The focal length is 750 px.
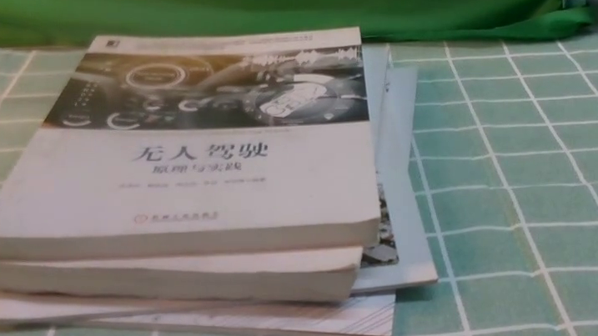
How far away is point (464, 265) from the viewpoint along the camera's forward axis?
1.135ft

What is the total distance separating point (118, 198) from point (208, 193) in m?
0.04

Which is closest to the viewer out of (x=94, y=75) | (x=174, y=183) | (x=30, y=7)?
(x=174, y=183)

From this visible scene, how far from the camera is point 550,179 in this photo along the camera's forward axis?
1.322ft

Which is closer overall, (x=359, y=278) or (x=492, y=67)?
(x=359, y=278)

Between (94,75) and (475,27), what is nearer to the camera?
(94,75)

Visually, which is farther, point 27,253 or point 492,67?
point 492,67

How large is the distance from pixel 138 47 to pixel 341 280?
28.2cm

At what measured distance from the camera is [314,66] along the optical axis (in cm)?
48.2

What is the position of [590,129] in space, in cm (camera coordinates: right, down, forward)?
(17.6, -2.4, 44.6)

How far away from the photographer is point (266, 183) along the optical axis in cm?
36.3

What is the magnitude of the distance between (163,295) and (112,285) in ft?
0.07

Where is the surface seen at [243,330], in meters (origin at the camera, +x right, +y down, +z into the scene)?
(-0.024, 0.069, 0.323)

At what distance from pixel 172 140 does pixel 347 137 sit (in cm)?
9.3

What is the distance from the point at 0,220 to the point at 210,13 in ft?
0.97

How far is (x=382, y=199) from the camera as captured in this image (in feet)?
1.26

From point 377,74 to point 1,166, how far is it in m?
0.23

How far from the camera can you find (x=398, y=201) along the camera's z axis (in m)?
0.38

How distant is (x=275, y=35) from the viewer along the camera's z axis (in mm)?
532

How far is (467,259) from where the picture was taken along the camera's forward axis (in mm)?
350

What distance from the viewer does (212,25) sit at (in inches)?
23.67

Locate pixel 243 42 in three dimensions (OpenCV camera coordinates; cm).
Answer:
(-3.7, -8.5, 52.9)

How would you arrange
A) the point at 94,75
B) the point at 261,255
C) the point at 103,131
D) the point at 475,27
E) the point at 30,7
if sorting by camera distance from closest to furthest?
the point at 261,255 → the point at 103,131 → the point at 94,75 → the point at 475,27 → the point at 30,7
